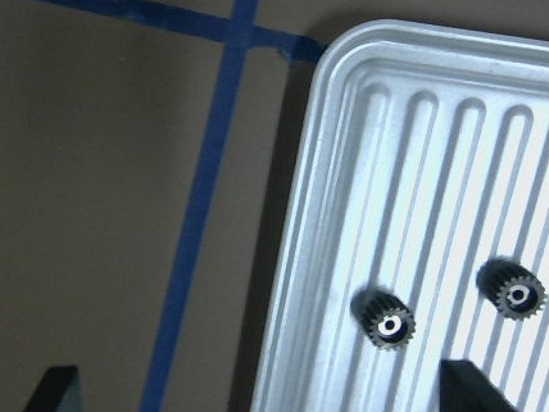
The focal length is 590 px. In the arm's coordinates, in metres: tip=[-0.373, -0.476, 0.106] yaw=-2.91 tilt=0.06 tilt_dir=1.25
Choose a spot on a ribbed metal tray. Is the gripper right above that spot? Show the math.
Ribbed metal tray: pixel (458, 148)
Where the gripper would land: (247, 259)
Gap right in the picture ≈ 0.090 m
Gap up in the picture ≈ 0.050 m
Picture right, in the arm's axes = (cos(yaw), sin(yaw)) = (cos(-2.91), sin(-2.91)) = (-0.973, -0.230)
Picture up, in the arm's axes = (-sin(yaw), cos(yaw)) = (0.230, -0.973)
Move = gap right * picture right + gap up * picture up = 0.090 * (-0.973, -0.230) + 0.050 * (0.230, -0.973) = (-0.076, -0.069) m
New position = tip + move = (-0.373, -0.476) + (-0.076, -0.069) = (-0.449, -0.545) m
Length of the move = sqrt((-0.076)^2 + (-0.069)^2) = 0.103 m
Lined up (within 0.02 m)? 0.103 >= 0.02, so no
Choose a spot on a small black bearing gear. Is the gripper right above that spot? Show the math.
Small black bearing gear: pixel (509, 284)
Where the gripper would land: (247, 259)
Gap right in the picture ≈ 0.110 m
Gap up in the picture ≈ -0.007 m
Picture right, in the arm's axes = (cos(yaw), sin(yaw)) = (cos(-2.91), sin(-2.91)) = (-0.973, -0.230)
Picture up, in the arm's axes = (-sin(yaw), cos(yaw)) = (0.230, -0.973)
Move = gap right * picture right + gap up * picture up = 0.110 * (-0.973, -0.230) + (-0.007) * (0.230, -0.973) = (-0.109, -0.018) m
New position = tip + move = (-0.373, -0.476) + (-0.109, -0.018) = (-0.482, -0.494) m
Length of the move = sqrt((-0.109)^2 + (-0.018)^2) = 0.110 m
Lined up (within 0.02 m)? 0.110 >= 0.02, so no
